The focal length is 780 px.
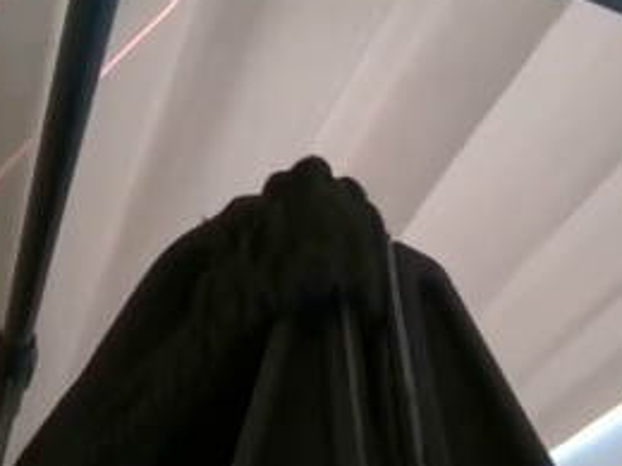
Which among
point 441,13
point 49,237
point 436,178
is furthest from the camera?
point 436,178

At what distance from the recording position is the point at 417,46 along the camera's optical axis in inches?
27.39

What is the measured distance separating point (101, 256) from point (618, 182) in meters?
0.581

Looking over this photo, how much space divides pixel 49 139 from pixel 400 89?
412 mm

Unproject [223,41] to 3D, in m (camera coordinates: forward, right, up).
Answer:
(0.680, -0.074, 0.163)

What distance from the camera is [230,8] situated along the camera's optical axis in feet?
2.155

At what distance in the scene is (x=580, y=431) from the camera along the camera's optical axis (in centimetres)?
135.2

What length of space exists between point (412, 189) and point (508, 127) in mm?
119

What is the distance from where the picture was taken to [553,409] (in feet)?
4.182

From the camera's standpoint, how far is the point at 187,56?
69.4 centimetres

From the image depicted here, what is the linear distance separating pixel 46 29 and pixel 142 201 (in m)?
0.245

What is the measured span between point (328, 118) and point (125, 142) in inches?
7.81

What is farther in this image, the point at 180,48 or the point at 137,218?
the point at 137,218

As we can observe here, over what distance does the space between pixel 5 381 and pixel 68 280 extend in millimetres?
382

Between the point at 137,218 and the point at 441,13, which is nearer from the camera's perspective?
the point at 441,13

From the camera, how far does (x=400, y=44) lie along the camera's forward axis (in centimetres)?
69.2

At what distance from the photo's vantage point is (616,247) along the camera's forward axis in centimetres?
93.6

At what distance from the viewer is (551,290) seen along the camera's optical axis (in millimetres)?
998

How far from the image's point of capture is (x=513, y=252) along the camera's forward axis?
3.048 ft

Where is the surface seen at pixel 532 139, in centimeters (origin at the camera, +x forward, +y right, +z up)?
(78.8, 22.2, 9.2)

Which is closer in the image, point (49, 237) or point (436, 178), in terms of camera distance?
point (49, 237)

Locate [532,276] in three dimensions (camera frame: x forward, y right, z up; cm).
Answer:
(97.2, 27.8, -5.5)

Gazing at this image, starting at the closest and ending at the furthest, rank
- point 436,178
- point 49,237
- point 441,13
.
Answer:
1. point 49,237
2. point 441,13
3. point 436,178
